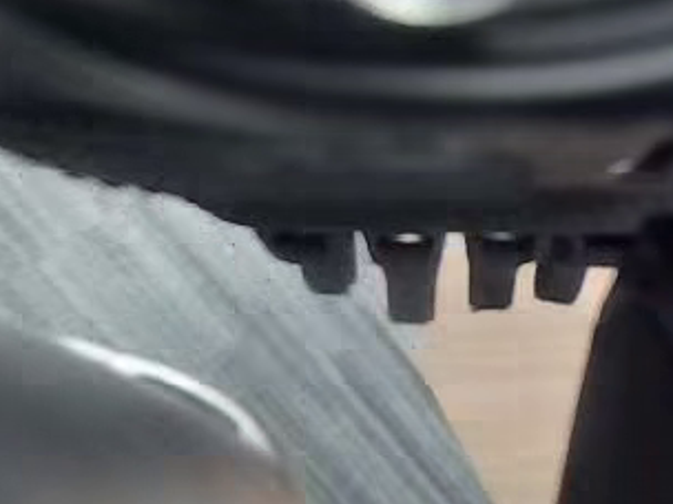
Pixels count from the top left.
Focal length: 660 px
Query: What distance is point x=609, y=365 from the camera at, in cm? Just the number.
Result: 5.4
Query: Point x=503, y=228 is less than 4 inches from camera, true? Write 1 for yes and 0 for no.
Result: 1
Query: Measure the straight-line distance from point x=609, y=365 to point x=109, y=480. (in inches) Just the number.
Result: 3.0
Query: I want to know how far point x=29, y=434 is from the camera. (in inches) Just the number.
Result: 3.9
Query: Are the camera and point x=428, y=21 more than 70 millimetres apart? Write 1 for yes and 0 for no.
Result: 0
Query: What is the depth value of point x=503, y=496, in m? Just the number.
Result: 0.651
